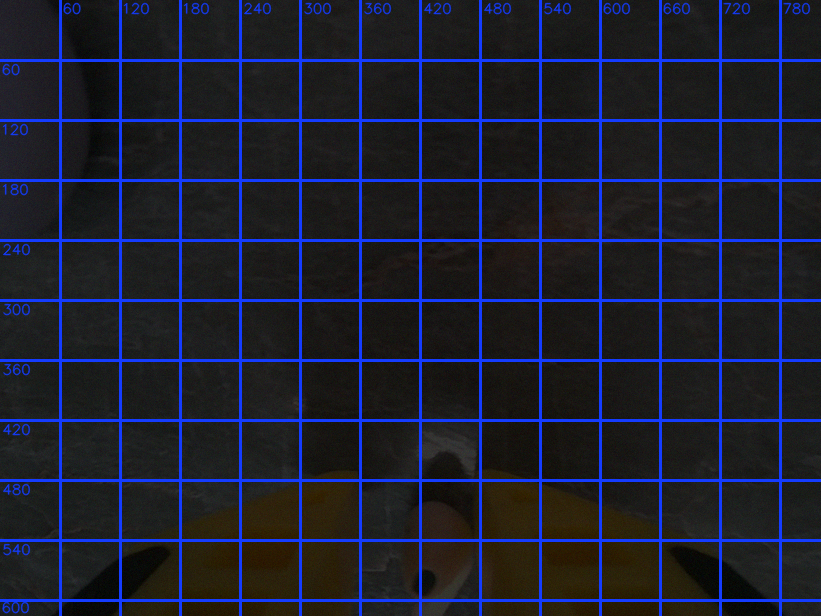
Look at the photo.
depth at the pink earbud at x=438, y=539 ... 9 cm
